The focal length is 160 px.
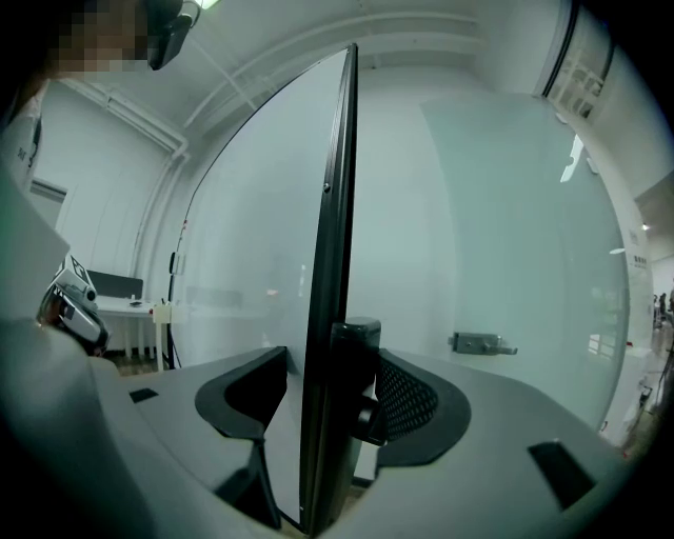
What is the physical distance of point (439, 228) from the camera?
56.1 centimetres

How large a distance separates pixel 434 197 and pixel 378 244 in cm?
32.5

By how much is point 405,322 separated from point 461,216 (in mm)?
476

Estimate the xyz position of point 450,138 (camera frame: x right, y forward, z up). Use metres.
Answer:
(0.544, 0.534, 0.631)

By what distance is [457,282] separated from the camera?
506 millimetres

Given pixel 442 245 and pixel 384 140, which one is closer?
pixel 442 245

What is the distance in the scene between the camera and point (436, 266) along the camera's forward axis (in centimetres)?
54.8

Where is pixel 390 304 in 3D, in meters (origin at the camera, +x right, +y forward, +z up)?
(0.207, 0.593, -0.138)

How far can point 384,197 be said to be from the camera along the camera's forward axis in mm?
673

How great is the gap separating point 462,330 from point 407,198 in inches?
22.58

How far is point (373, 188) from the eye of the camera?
704 mm

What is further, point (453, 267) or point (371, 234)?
point (371, 234)

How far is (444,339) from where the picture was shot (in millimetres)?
492

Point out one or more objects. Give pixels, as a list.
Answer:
- door handle (479, 342)
- black clamp block (353, 363)

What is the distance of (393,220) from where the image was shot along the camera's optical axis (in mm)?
640

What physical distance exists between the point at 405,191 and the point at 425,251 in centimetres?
29.0

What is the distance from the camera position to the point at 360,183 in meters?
0.736
